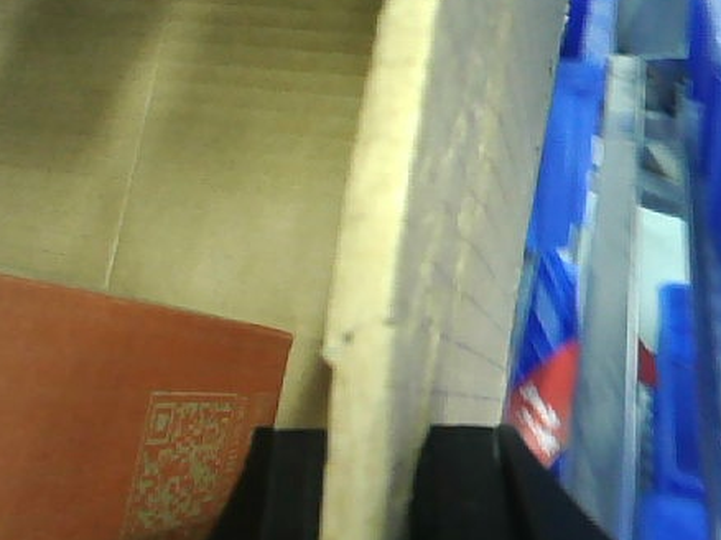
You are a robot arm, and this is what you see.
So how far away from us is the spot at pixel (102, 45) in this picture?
33.3 cm
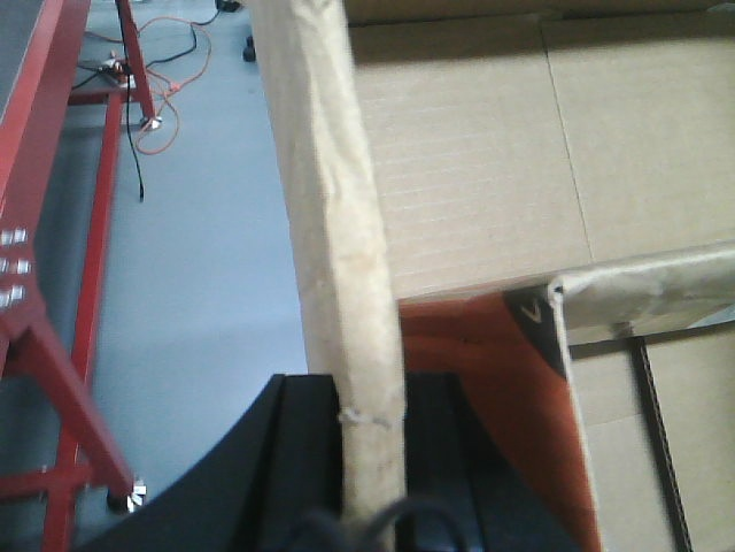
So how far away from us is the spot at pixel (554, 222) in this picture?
30.8 cm
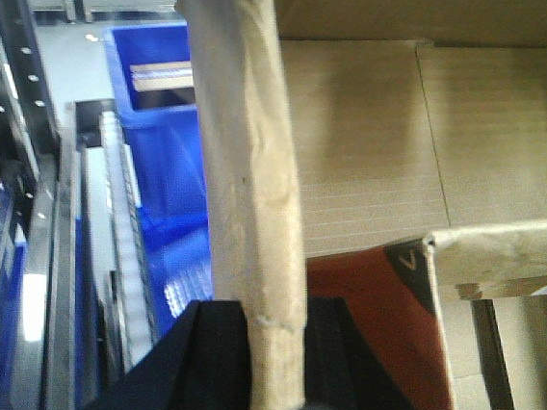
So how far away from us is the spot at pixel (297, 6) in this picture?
29.5 cm
